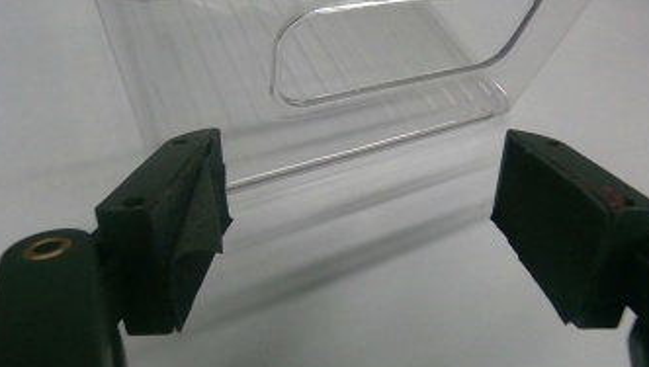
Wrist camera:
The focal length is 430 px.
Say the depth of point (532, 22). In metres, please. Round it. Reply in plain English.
In camera coordinates, point (532, 22) has a depth of 0.14 metres.
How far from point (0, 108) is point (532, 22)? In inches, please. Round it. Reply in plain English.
Measured point to point, point (532, 22) and point (0, 108) are 7 inches apart.
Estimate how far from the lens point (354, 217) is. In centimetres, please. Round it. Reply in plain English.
Point (354, 217) is at a depth of 15 centimetres.
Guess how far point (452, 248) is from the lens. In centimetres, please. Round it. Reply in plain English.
In camera coordinates, point (452, 248) has a depth of 15 centimetres.
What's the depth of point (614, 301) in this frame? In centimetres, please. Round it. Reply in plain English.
Measured from the camera, point (614, 301) is 8 centimetres away.
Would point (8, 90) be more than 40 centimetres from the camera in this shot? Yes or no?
No.
